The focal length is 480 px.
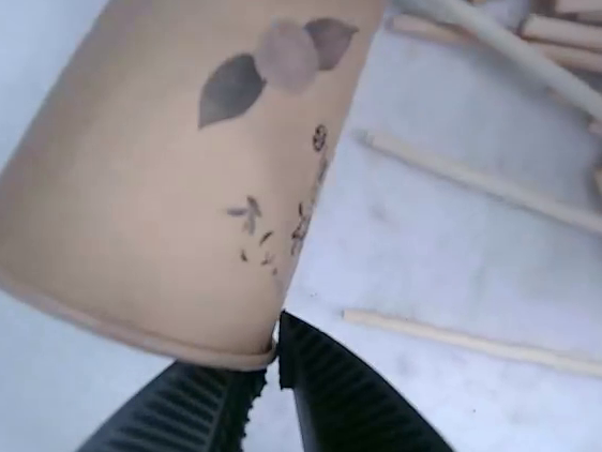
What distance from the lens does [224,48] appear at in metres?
0.129

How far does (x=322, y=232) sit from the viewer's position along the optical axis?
17.0 cm

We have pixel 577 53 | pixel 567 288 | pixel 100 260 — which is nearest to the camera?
pixel 100 260

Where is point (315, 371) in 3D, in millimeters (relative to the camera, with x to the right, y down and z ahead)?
(4, 43, 144)

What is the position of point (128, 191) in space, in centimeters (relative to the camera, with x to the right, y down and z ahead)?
(-4.2, -0.8, 11.8)

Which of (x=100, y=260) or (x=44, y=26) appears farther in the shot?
(x=44, y=26)

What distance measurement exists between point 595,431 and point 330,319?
117 mm

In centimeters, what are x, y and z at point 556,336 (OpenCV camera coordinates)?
(9.4, 4.1, 17.9)

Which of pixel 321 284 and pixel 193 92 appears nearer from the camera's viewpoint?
pixel 193 92

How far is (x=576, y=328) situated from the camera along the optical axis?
0.583 feet

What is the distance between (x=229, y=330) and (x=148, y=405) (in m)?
0.028

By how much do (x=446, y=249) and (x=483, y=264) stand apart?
0.014 meters

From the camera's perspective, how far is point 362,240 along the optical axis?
0.559 ft

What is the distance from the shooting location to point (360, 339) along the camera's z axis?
0.602ft

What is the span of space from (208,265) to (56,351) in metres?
0.111

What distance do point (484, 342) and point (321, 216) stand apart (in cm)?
7.8

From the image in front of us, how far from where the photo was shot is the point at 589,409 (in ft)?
0.622

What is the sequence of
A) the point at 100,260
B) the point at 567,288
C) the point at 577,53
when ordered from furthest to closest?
the point at 567,288
the point at 577,53
the point at 100,260

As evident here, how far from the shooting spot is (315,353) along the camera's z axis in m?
0.151

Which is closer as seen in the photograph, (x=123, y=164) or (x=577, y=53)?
(x=123, y=164)

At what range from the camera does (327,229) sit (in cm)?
17.0

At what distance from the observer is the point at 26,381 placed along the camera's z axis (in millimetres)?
202

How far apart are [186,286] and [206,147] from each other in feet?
0.119
